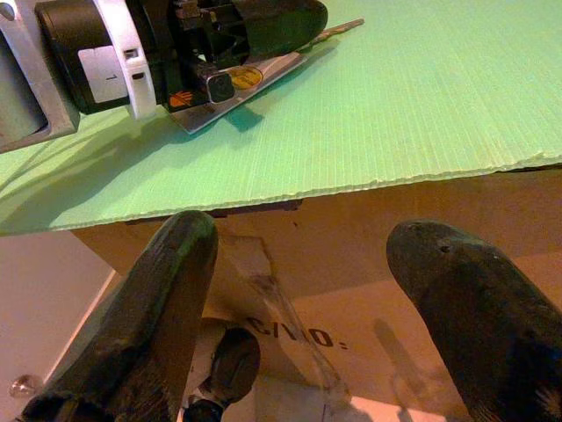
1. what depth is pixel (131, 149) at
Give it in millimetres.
215
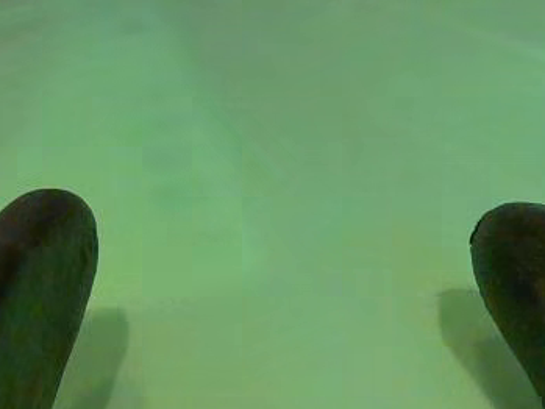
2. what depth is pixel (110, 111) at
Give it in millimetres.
232
